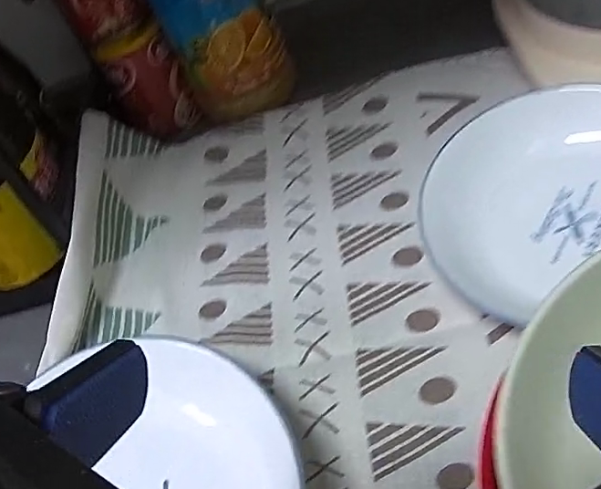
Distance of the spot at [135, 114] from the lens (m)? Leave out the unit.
0.521

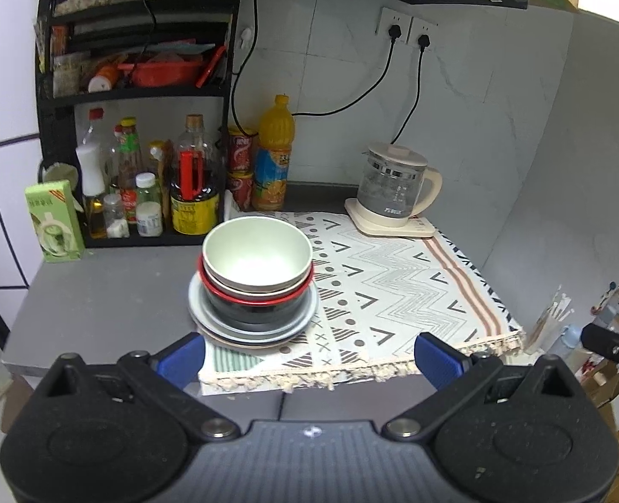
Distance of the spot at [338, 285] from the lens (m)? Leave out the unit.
0.585

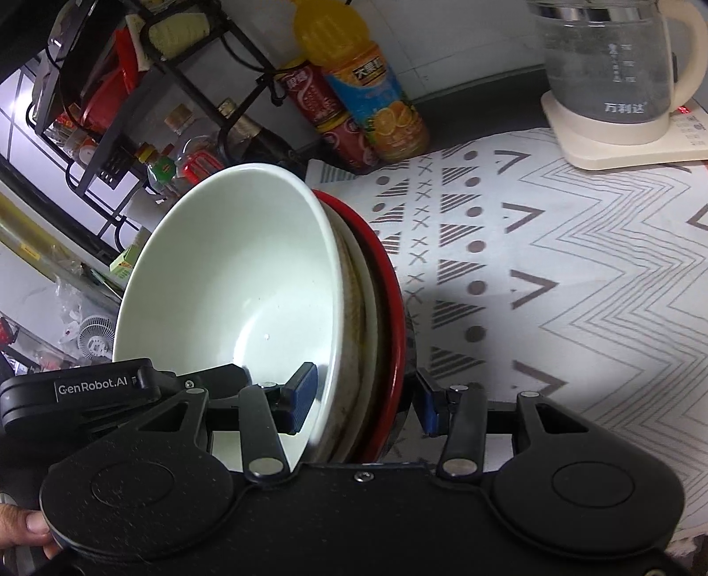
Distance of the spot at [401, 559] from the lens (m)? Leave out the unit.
0.036

